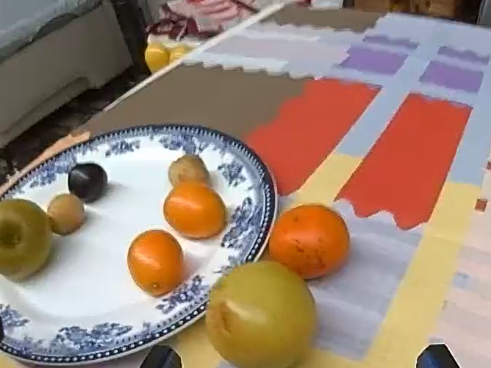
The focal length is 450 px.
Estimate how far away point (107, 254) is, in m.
0.257
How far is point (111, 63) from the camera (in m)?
1.938
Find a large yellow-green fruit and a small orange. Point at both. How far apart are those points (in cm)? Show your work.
Large yellow-green fruit: pixel (261, 313), depth ~ 18.0 cm
Small orange: pixel (154, 253), depth ~ 22.1 cm
Gap in the image plane ~ 6.2 cm
Depth gap = 22.1 - 18.0 = 4.1 cm
Total distance = sqrt(gap in the image plane**2 + depth gap**2) = sqrt(6.2**2 + 4.1**2) = 7.4 cm
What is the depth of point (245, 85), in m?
0.423
